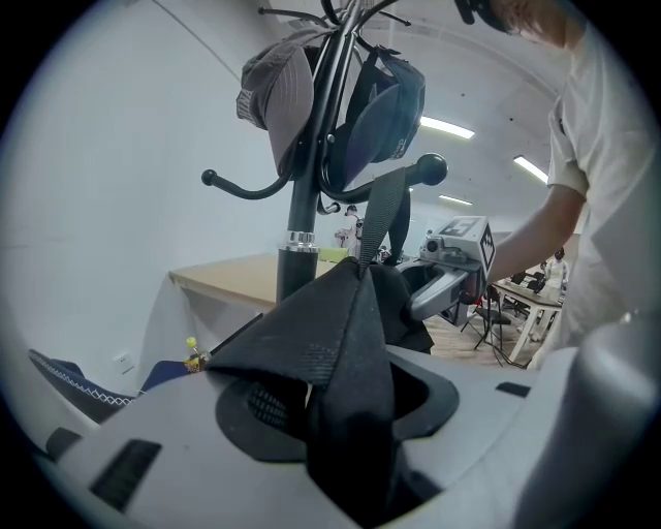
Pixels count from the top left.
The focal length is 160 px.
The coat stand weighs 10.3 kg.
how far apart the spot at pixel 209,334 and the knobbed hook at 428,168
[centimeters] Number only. 145.9
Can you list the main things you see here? There are two caps and a black bag on a dark stand, a person in a light shirt, a gripper-like device, tables and ceiling lights.
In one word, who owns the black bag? Unknown
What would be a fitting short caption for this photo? Caps and a bag on a rack
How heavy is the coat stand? The coat stand weighs 10.3 kg.
